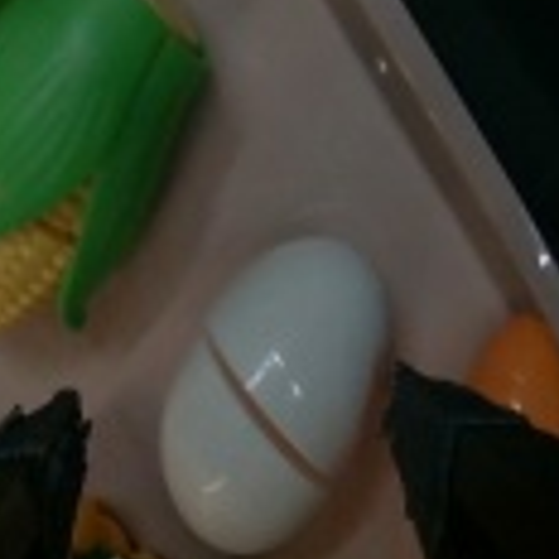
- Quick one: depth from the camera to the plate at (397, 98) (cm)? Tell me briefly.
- 17.0 centimetres, roughly.
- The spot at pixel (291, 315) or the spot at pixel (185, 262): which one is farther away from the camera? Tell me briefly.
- The more distant is the spot at pixel (185, 262).
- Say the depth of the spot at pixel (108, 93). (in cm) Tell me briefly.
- Depth: 14.6 centimetres.
